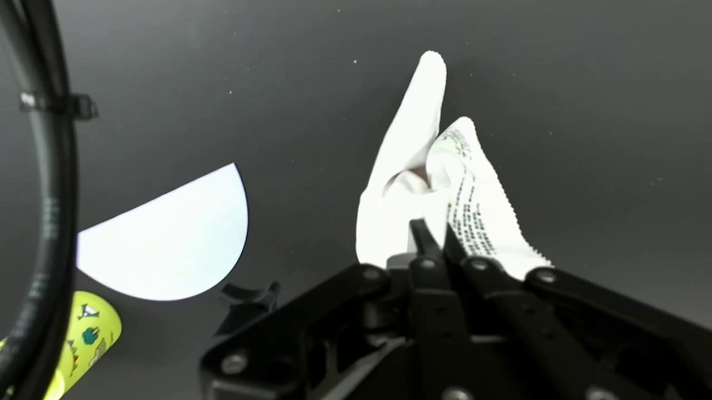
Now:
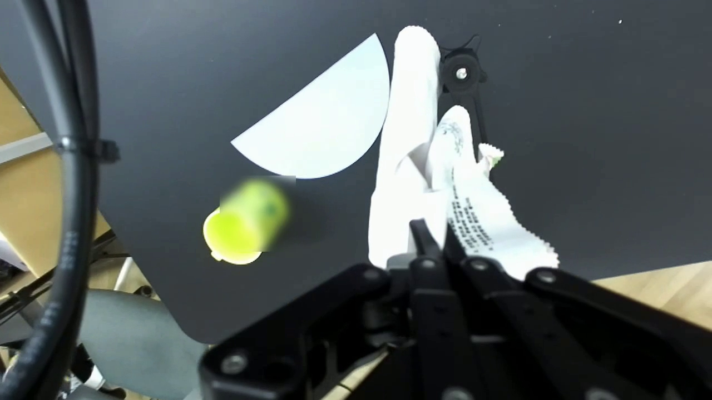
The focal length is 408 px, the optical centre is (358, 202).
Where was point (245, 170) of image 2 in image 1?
[70, 277]
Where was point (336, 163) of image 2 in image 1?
[182, 289]
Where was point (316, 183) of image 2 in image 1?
[157, 305]
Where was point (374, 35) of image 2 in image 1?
[232, 165]
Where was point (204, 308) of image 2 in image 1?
out of view
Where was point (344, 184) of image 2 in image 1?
[190, 313]
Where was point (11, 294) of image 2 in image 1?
out of view
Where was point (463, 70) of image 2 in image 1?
hidden
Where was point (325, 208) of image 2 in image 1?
[167, 334]
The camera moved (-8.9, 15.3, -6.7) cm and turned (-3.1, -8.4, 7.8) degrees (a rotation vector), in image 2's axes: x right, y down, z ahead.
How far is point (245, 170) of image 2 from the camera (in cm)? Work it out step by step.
In image 1: (70, 277)
Lens distortion: small
Without the rotation = (70, 277) rotated by (3.1, 8.4, -7.8) degrees = (164, 280)
Disparity in y = 280 - 170 = 110 px
Pixels from centre = 280 - 202 = 78 px
Depth = (focal length * move down - pixels from centre * move ahead) / disparity = (408 * 15.3 - 78 * (-6.7)) / 110 = (6242.4 - (-522.6)) / 110 = 6765 / 110 = 61.5 cm
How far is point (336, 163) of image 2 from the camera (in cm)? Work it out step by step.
In image 1: (182, 289)
Lens distortion: small
Without the rotation = (182, 289) rotated by (3.1, 8.4, -7.8) degrees = (261, 280)
Disparity in y = 280 - 163 = 117 px
Pixels from centre = 280 - 202 = 78 px
Depth = (focal length * move down - pixels from centre * move ahead) / disparity = (408 * 15.3 - 78 * (-6.7)) / 117 = (6242.4 - (-522.6)) / 117 = 6765 / 117 = 57.8 cm
